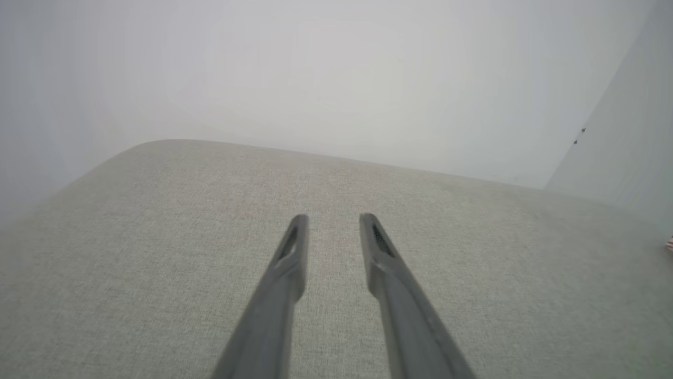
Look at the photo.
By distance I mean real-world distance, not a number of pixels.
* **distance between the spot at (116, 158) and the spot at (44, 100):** 38.7 cm
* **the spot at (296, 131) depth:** 64.7 cm
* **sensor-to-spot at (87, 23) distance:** 49.3 cm
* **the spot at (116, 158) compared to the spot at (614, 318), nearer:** The spot at (614, 318)
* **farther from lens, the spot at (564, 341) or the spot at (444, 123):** The spot at (444, 123)
